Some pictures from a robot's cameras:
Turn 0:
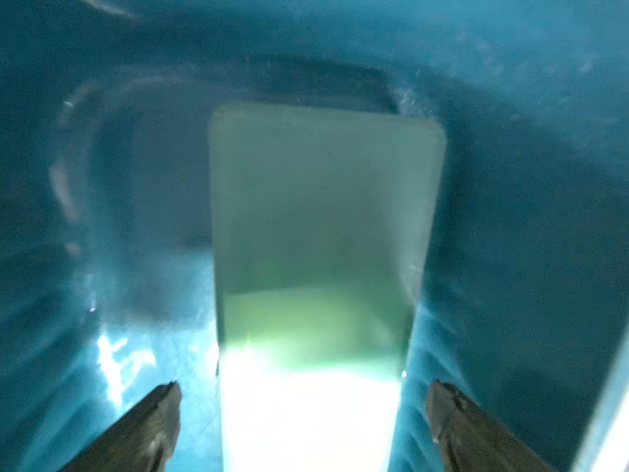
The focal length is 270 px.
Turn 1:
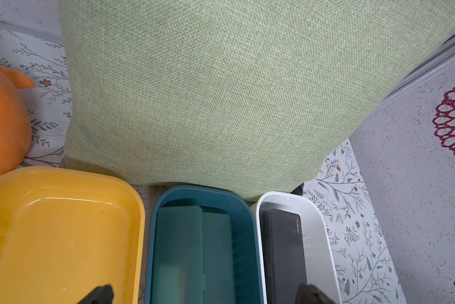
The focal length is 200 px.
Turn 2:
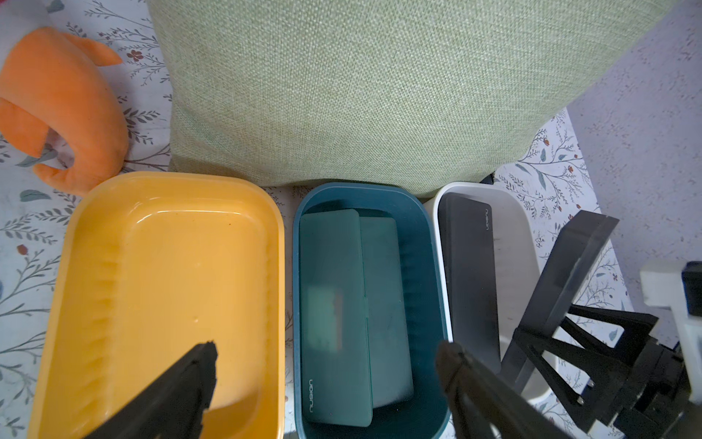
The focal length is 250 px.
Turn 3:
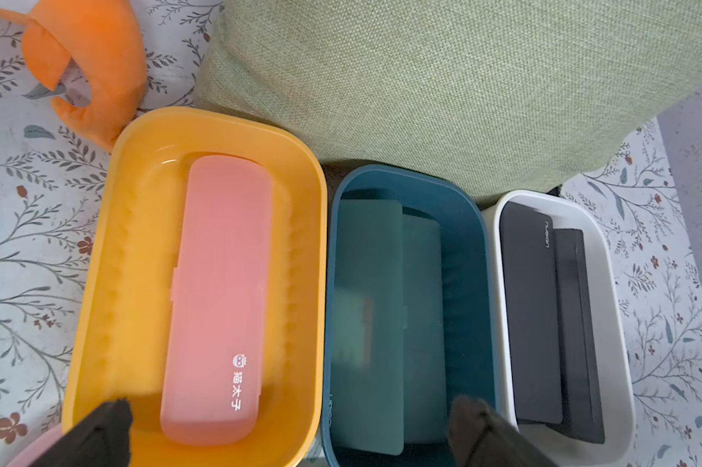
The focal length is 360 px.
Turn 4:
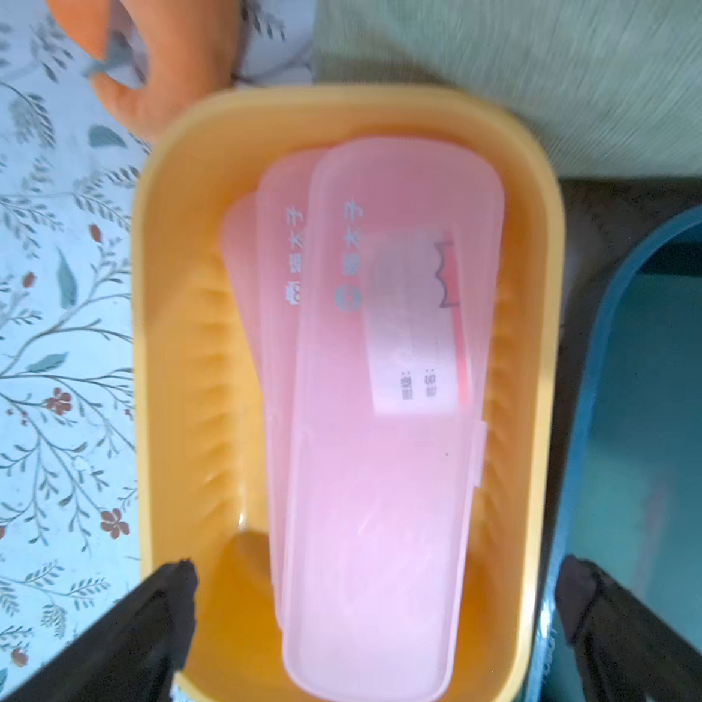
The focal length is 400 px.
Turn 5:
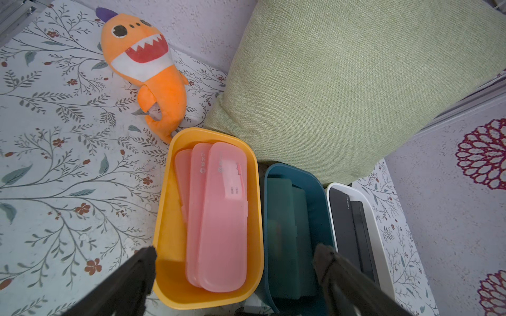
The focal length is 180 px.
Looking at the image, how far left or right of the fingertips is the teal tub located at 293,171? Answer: Should be 113 mm right.
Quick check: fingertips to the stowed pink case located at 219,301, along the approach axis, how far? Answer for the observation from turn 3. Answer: Approximately 165 mm.
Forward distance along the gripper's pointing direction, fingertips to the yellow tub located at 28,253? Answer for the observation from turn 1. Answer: About 121 mm.
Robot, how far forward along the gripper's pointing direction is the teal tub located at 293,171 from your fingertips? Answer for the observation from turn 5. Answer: 264 mm forward.
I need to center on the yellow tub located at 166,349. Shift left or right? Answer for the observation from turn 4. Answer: Easy: left.
